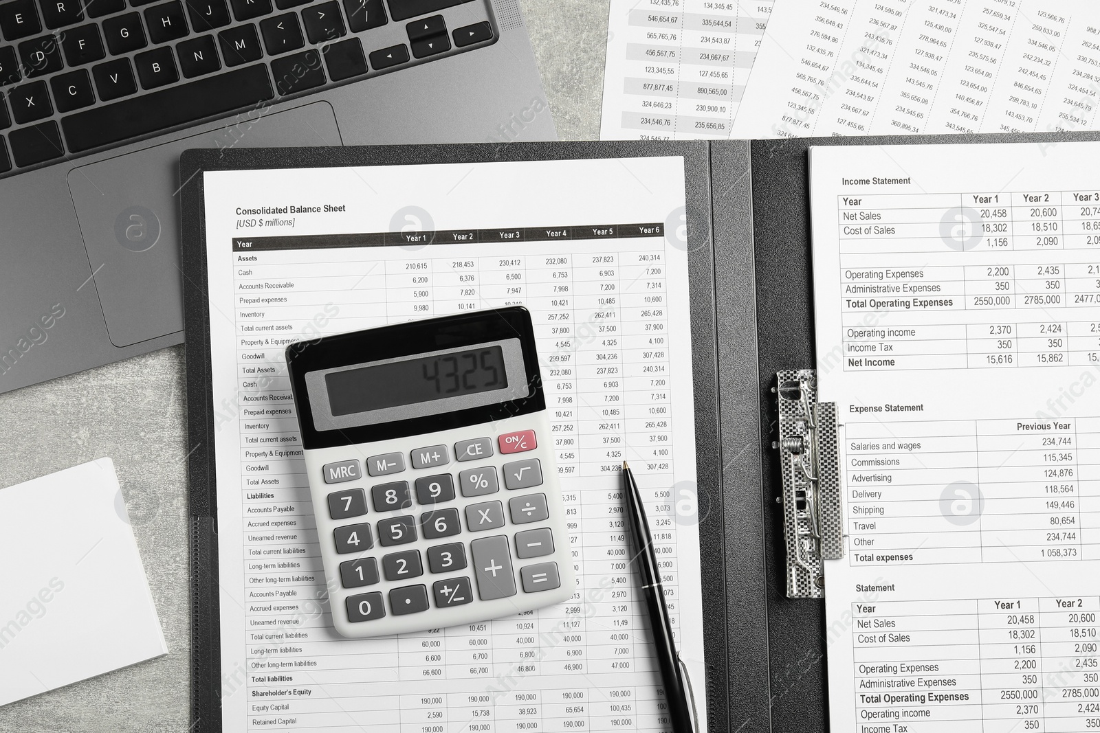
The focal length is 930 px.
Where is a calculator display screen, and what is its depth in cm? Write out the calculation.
Position in the image: (417, 380)
Edges: (329, 396), (503, 365)
Apparent size = √((503 - 329)² + (396 - 365)²) = 177 px
Actual size ≈ 7.4 cm
Distance = focal length × actual size / apparent size = 930 × 7.4 / 177 = 38.9 cm
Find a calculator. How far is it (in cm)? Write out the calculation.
Position in the image: (432, 472)
Edges: (405, 323), (458, 623)
Apparent size = √((458 - 405)² + (623 - 323)²) = 305 px
Actual size ≈ 12.8 cm
Distance = focal length × actual size / apparent size = 930 × 12.8 / 305 = 39.0 cm
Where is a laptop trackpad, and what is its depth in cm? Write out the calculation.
Position in the image: (152, 216)
Edges: (97, 290), (322, 101)
Apparent size = √((322 - 97)² + (290 - 101)²) = 294 px
Actual size ≈ 13.1 cm
Distance = focal length × actual size / apparent size = 930 × 13.1 / 294 = 41.4 cm
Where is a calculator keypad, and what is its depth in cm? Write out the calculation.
Position in the image: (443, 524)
Edges: (328, 551), (548, 509)
Apparent size = √((548 - 328)² + (551 - 509)²) = 224 px
Actual size ≈ 9.4 cm
Distance = focal length × actual size / apparent size = 930 × 9.4 / 224 = 39.0 cm
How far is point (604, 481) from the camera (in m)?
0.412
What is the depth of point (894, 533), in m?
0.410
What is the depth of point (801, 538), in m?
0.410
